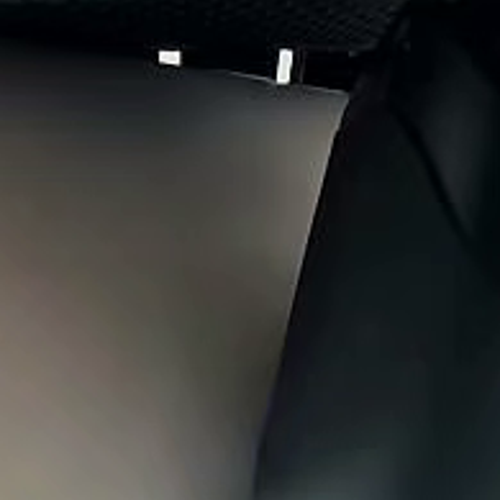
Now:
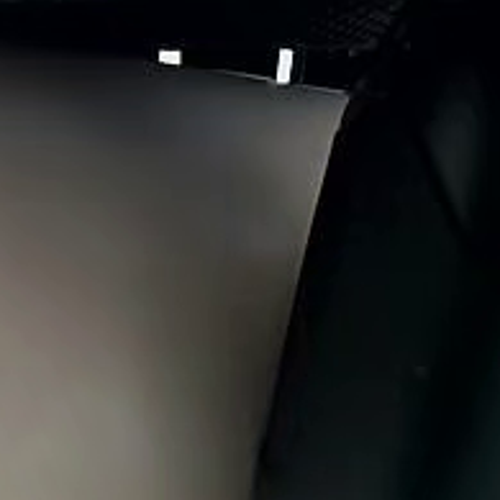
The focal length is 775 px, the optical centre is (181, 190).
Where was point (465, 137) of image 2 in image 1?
on the gripper
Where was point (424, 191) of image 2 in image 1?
on the gripper
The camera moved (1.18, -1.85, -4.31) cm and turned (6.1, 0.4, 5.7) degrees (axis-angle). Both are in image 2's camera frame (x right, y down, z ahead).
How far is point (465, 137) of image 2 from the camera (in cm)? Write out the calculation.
Match in image 1: it moves with the camera, so can't triangulate
Depth: about 5.5 cm
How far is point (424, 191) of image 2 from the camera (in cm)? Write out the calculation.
Match in image 1: it moves with the camera, so can't triangulate
Depth: about 5.8 cm
